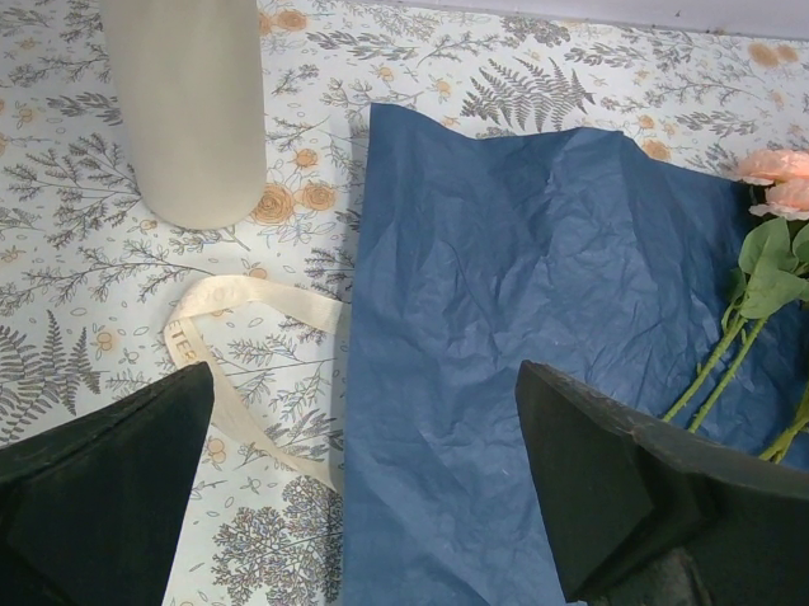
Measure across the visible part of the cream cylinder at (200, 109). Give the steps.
Actual span ≈ 8.4 cm
Edges: (122, 114), (262, 106)
Span in the image = √((262 - 122)² + (114 - 106)²) = 140 px
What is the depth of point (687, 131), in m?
0.58
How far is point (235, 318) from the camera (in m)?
0.40
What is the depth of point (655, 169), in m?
0.49
